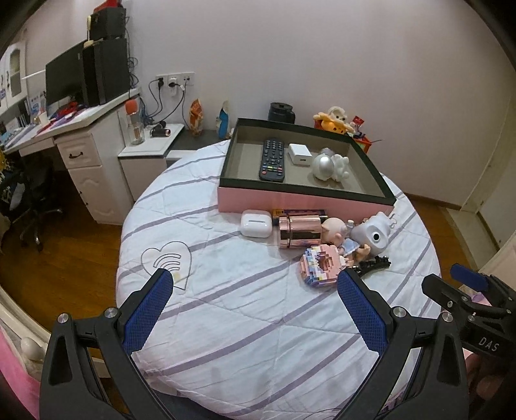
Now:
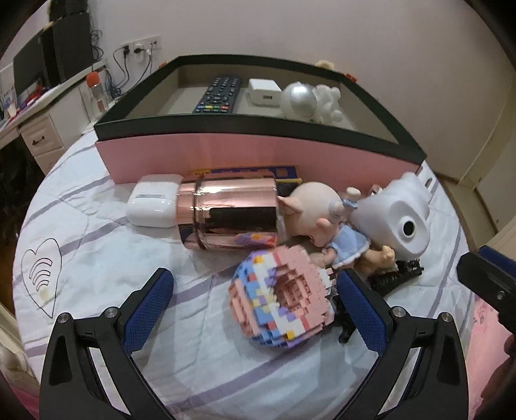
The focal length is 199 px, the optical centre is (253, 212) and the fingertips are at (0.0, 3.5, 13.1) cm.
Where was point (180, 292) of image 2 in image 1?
[274, 267]
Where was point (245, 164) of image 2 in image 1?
[300, 208]
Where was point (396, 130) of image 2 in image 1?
[381, 185]
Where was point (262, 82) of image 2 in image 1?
[298, 146]
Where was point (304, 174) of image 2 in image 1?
[329, 213]
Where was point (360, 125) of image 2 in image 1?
[361, 178]
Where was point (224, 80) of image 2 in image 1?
[273, 143]
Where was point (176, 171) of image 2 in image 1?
[265, 209]
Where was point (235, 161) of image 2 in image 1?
[296, 206]
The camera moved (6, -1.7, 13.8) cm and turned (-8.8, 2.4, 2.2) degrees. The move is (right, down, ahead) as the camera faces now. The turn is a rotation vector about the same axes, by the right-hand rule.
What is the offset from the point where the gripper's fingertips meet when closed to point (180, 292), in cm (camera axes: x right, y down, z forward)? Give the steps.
Same point in image 1: (274, 267)
Lens distortion: too large to triangulate
Depth by eye ≈ 10.2 cm
Right of the camera ≈ -4.1 cm
Down from the camera ≈ 4.6 cm
From the fingertips = (right, down, depth) - fingertips = (-4.1, 4.6, 10.2) - (0.0, 3.5, 13.1) = (-4.1, 1.1, -2.9) cm
If I closed now, would that point be between the fingertips? maybe
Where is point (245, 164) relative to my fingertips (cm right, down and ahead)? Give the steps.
Same point in image 1: (300, 208)
Lens distortion: small
Corrected for the turn = (300, 208) rotated by (8.8, -2.4, -2.2) degrees = (291, 176)
Shift in x = 291 - 245 = 46 px
Pixels from centre = 291 - 253 = 38 px
Depth = (focal length * move right - pixels from centre * move ahead) / shift = (199 * 6 - 38 * 13.8) / 46 = (1194 - 524.4) / 46 = 669.6 / 46 = 14.6 cm
Right of the camera = (x - centre x) * depth / focal length = (245 - 253) * 14.6 / 199 = -0.6 cm
Down from the camera = (y - centre y) * depth / focal length = (164 - 212) * 14.6 / 199 = -3.5 cm
From the fingertips = (right, down, depth) - fingertips = (-0.6, -3.5, 14.6) - (0.0, 3.5, 13.1) = (-0.6, -7.0, 1.5) cm
If I closed now, would that point be between the fingertips? no
